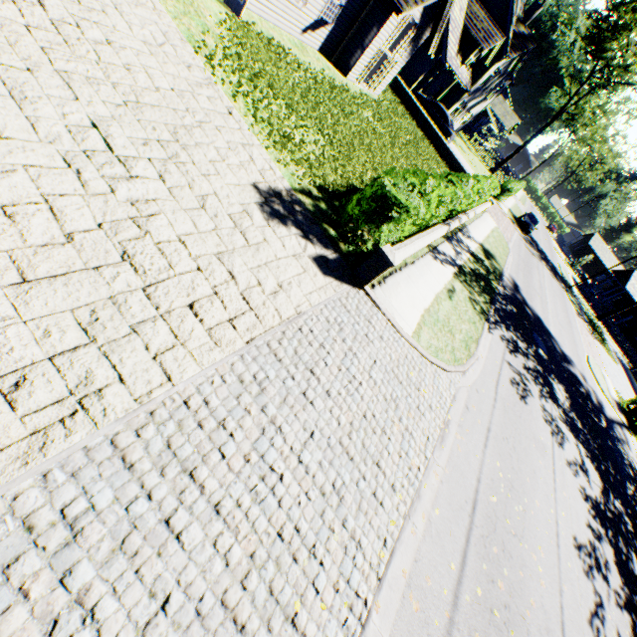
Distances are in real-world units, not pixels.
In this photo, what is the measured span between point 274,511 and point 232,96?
8.18 meters

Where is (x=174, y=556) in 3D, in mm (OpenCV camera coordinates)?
(-1210, 2006, 2680)

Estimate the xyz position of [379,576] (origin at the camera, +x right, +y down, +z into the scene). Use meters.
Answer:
(0.74, 3.12, 3.84)

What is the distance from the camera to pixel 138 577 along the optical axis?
2.48 metres

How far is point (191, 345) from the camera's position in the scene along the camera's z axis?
3.74 metres

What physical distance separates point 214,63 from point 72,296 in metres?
7.19

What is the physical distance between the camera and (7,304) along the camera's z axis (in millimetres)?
2811

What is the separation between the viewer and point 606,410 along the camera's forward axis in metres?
17.6

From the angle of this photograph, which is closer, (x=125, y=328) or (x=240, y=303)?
(x=125, y=328)

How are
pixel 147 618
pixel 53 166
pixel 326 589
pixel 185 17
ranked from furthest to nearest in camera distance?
pixel 185 17, pixel 53 166, pixel 326 589, pixel 147 618

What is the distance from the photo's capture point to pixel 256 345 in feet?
14.2

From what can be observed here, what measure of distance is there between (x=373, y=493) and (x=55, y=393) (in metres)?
3.85

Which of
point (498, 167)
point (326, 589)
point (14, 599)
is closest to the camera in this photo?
point (14, 599)

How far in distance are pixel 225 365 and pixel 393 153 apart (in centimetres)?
1373

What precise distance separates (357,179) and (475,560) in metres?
9.45

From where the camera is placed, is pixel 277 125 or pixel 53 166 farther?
pixel 277 125

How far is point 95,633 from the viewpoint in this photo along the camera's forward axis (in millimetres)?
2209

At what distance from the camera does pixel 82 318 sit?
3.14 m

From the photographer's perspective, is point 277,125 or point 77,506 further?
point 277,125

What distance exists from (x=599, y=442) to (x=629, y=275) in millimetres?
51983

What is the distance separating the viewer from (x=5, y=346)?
2.66 metres

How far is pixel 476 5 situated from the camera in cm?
2402

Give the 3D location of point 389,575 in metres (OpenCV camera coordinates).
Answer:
(0.88, 3.18, 3.94)
